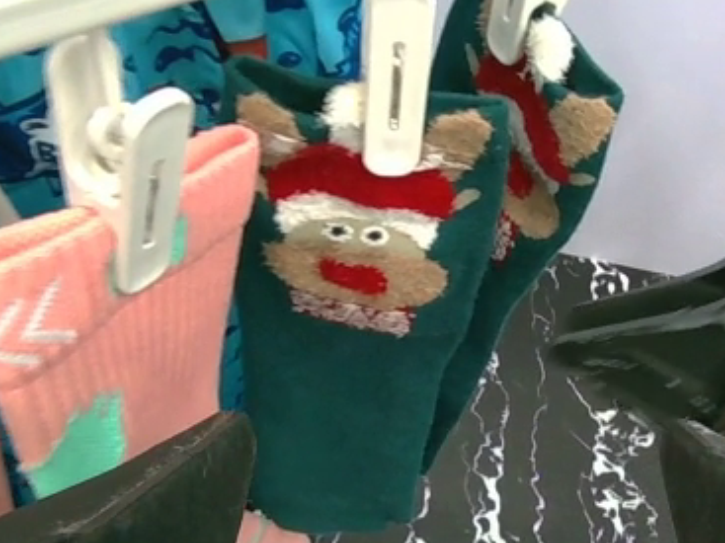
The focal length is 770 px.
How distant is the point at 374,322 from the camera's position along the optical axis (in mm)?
259

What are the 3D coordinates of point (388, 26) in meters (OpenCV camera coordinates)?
(0.006, -0.056, 0.183)

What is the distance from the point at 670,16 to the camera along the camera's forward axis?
1.876 ft

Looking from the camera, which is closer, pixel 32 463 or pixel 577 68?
pixel 32 463

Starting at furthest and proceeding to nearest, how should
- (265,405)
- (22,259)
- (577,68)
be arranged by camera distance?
1. (265,405)
2. (577,68)
3. (22,259)

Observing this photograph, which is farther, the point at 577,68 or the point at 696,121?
the point at 696,121

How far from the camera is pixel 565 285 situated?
740 millimetres

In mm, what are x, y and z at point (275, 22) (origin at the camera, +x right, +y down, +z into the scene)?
(-33, -97, 319)

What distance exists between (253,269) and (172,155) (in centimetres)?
8.8

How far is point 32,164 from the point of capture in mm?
291

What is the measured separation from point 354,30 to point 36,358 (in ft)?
0.66

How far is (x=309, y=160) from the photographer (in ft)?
0.69

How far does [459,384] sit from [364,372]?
0.07 metres

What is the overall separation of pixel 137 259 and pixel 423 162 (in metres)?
0.08

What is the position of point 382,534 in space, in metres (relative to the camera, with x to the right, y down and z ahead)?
(0.014, 0.189, 0.544)

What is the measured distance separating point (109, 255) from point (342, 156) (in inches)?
2.70

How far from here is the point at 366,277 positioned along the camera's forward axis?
0.788ft

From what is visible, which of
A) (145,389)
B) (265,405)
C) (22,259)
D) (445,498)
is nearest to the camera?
(22,259)

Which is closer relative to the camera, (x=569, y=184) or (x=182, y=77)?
(x=569, y=184)

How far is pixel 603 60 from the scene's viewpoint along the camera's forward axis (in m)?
0.61

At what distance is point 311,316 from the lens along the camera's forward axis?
26.0 cm

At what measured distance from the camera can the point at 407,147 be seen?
0.20 m

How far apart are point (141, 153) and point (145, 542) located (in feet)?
0.26
